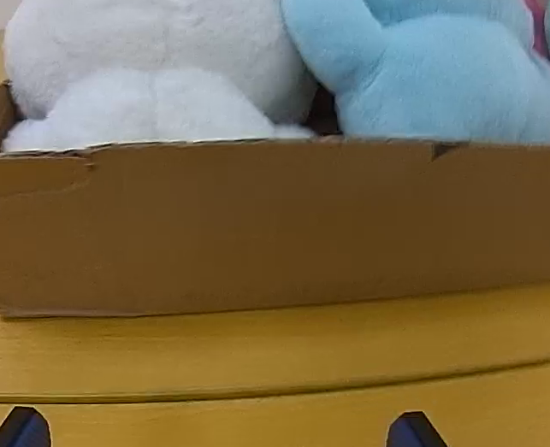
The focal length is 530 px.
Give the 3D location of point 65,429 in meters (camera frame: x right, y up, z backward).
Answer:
(-0.074, -0.074, -0.167)

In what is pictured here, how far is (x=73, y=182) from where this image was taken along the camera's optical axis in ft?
0.53

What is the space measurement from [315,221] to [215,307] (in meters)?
0.06

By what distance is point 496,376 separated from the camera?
19.0 cm

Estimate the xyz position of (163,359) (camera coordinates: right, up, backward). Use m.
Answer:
(-0.043, -0.053, -0.196)

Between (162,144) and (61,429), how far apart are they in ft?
0.35

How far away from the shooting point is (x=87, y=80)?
0.19 meters

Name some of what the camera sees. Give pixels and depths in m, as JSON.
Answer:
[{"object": "toy-filled cardboard box", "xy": [334, 226], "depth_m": 0.190}]

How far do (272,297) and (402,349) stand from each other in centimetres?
5.8

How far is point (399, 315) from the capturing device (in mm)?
219

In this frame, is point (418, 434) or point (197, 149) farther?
point (197, 149)

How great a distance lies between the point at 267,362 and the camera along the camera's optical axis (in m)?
0.20

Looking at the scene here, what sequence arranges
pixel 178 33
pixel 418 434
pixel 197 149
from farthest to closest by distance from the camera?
pixel 178 33, pixel 197 149, pixel 418 434

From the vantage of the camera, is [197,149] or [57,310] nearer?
[197,149]

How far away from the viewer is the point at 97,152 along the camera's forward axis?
154 mm

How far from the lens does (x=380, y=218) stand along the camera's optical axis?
7.49 inches

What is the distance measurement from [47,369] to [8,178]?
8.0 centimetres

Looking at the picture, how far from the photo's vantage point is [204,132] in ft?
0.60
